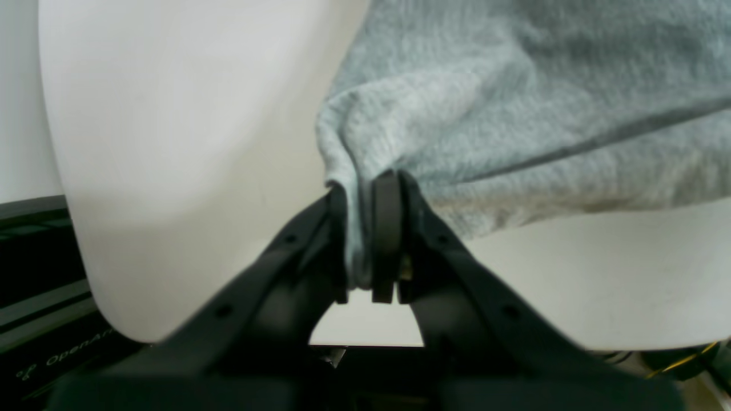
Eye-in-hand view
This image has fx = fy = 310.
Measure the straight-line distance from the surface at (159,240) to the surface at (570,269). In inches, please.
11.3 inches

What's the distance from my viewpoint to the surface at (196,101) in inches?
8.5 inches

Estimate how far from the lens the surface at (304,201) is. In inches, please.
7.9 inches

